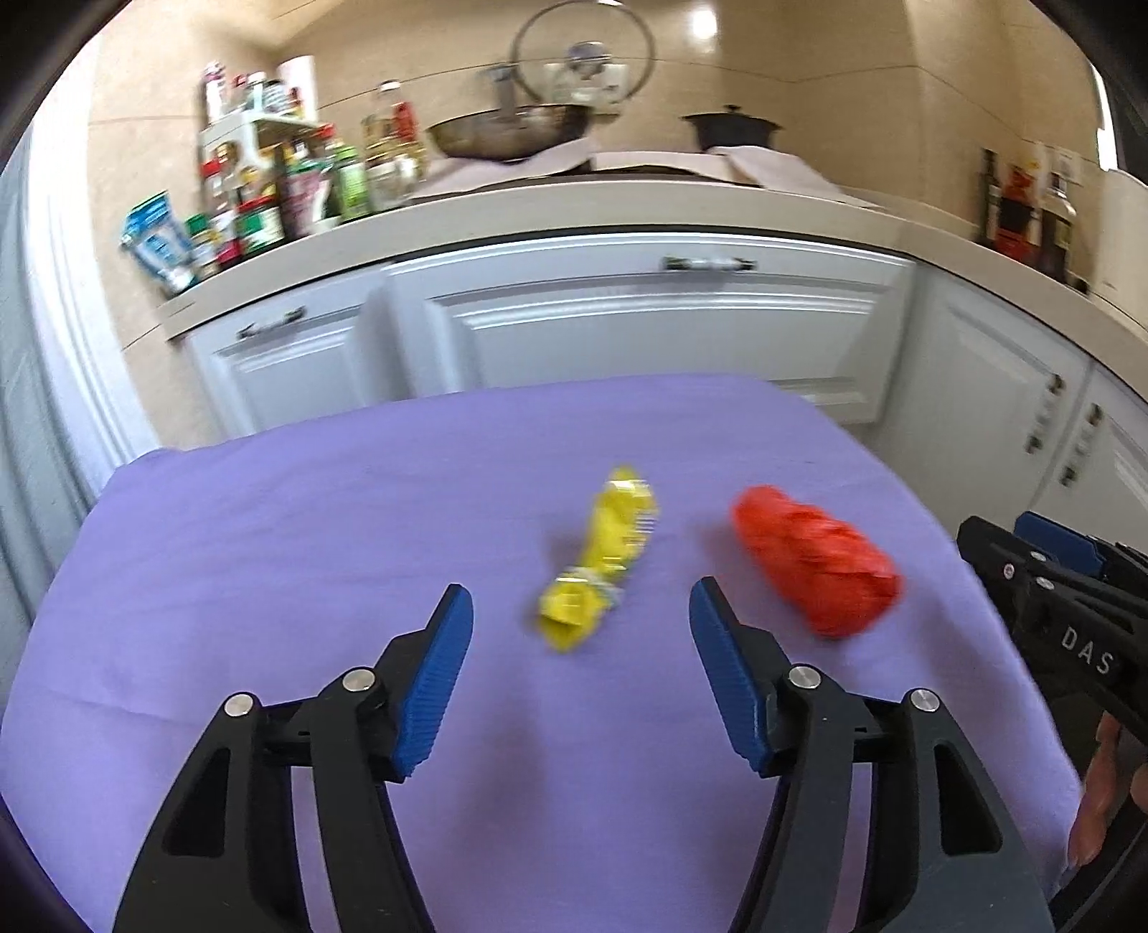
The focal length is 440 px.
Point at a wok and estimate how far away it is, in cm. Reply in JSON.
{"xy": [510, 130], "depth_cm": 52.2}
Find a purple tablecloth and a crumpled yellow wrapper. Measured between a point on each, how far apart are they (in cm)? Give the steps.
Purple tablecloth: pixel (359, 517), depth ≈ 25.2 cm
Crumpled yellow wrapper: pixel (600, 564), depth ≈ 19.3 cm
Difference in the image plane ≈ 14.8 cm
Depth difference = 25.2 - 19.3 = 5.9 cm
Straight-line distance = sqrt(difference in the image plane^2 + depth difference^2) = sqrt(14.8^2 + 5.9^2) = 15.9 cm
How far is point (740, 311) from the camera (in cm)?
52.5
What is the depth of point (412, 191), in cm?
51.0
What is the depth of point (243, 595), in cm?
20.1
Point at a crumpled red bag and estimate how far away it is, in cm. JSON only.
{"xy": [815, 557], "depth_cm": 15.9}
